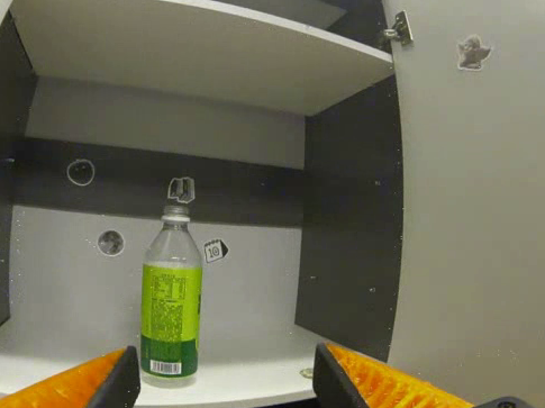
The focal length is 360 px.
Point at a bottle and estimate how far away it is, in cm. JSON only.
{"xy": [171, 301], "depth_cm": 31.6}
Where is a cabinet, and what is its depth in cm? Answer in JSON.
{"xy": [198, 41], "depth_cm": 39.4}
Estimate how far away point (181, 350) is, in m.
0.316
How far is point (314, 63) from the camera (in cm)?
43.5
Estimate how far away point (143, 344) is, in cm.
31.8
